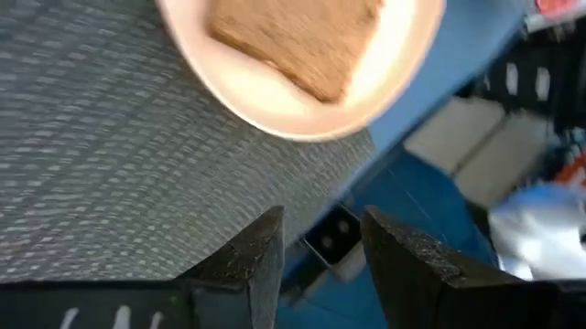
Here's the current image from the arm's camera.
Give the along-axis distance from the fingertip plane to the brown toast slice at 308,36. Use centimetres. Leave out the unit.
7.7
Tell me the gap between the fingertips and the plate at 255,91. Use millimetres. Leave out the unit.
91
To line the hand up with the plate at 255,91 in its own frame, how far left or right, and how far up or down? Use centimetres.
left: 3.3 / up: 3.8
